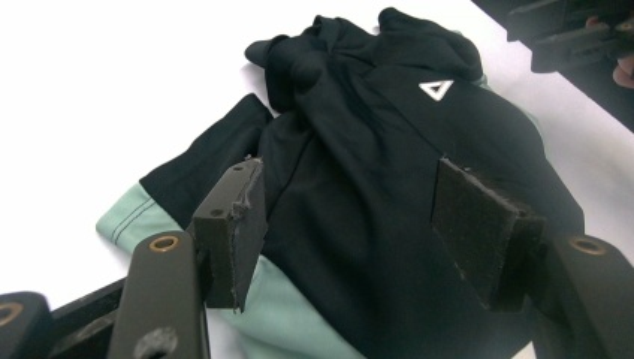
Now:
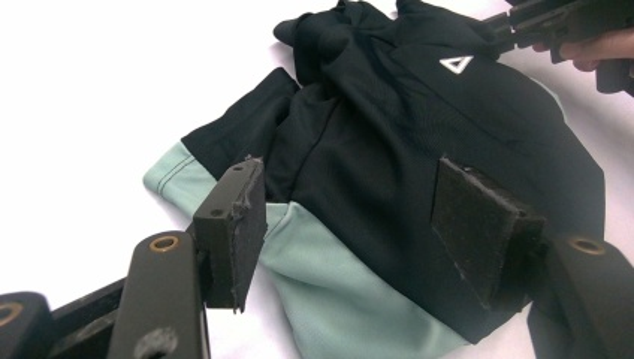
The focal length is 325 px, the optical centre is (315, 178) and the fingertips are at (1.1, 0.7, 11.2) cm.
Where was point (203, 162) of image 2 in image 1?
[163, 206]
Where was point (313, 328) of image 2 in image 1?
out of view
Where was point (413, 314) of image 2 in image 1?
out of view
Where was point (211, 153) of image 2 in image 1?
[173, 195]
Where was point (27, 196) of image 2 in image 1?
out of view
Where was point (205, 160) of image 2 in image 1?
[166, 203]
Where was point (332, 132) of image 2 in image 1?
[304, 173]
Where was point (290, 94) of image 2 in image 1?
[262, 125]
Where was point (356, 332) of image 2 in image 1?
out of view
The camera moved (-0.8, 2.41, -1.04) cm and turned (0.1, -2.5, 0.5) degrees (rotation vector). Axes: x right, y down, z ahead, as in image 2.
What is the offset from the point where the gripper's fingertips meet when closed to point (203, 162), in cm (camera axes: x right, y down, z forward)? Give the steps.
Match in image 1: (163, 206)
Lens distortion: small
Corrected for the turn = (163, 206) rotated by (-0.1, 2.5, -0.5) degrees = (180, 207)
Shift in y = 207 − 162 = 45 px
Pixels from centre = 207 − 178 = 29 px
Depth = (focal length × move down − pixels from centre × move ahead) / shift = (325 × 2.41 − 29 × (-1.04)) / 45 = (783.25 − (-30.16)) / 45 = 813.41 / 45 = 18.1 cm
Right of the camera = (x − centre x) × depth / focal length = (203 − 315) × 18.1 / 325 = -6.2 cm
Down from the camera = (y − centre y) × depth / focal length = (162 − 178) × 18.1 / 325 = -0.9 cm
From the fingertips = (right, down, depth) − fingertips = (-6.2, -0.9, 18.1) − (1.1, 0.7, 11.2) = (-7.3, -1.6, 6.9) cm
Would closing now pinch that exact spot? no
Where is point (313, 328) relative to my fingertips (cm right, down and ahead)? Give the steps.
Match in image 1: out of view, so can't triangulate
Depth by eye ≈ 14.8 cm
Right of the camera = (x − centre x) × depth / focal length = (313 − 315) × 14.8 / 325 = -0.1 cm
Down from the camera = (y − centre y) × depth / focal length = (328 − 178) × 14.8 / 325 = 6.8 cm
From the fingertips = (right, down, depth) − fingertips = (-0.1, 6.8, 14.8) − (1.1, 0.7, 11.2) = (-1.2, 6.1, 3.6) cm
Would closing now pinch that exact spot? no
